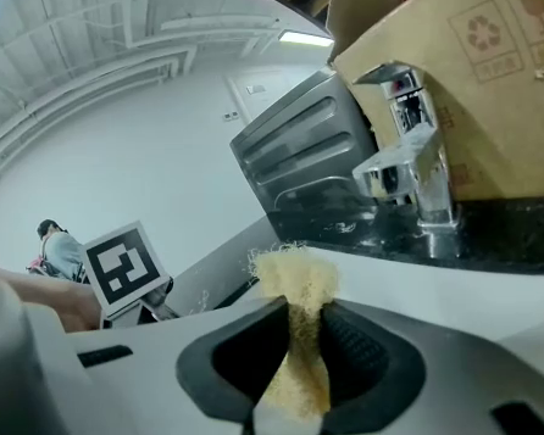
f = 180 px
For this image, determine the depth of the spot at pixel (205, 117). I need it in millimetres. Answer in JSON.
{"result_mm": 1925}
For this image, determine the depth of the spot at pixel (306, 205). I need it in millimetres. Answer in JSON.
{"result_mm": 583}
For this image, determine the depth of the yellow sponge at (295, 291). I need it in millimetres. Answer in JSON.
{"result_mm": 103}
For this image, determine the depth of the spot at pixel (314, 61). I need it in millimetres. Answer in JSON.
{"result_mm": 2549}
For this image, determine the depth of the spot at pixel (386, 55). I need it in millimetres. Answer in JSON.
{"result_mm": 132}
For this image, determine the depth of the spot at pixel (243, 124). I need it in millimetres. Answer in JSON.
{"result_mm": 2133}
